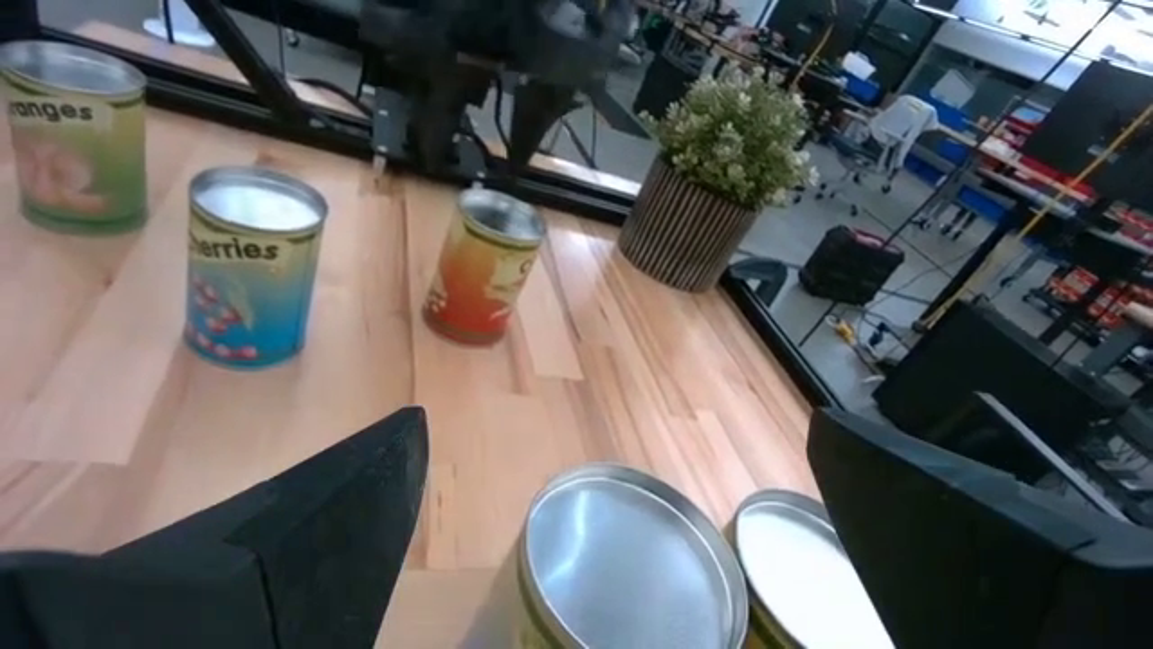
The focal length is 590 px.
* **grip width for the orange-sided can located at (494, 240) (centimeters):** 6
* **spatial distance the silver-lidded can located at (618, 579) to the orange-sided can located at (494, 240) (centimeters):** 27
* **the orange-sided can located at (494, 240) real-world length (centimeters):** 11
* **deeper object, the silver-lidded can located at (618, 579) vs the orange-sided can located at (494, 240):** orange-sided can
